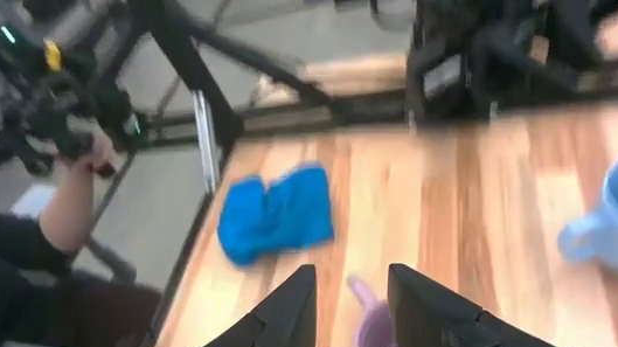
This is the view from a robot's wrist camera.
In the camera image, which side of the hand is the blue cloth at (276,220) on: right or left?
[1] right
[2] left
=> 2
After the gripper moves 60 cm in its pointing direction, are the fingertips short of the point level with the blue cloth at (276,220)?
[1] No
[2] Yes
=> 1
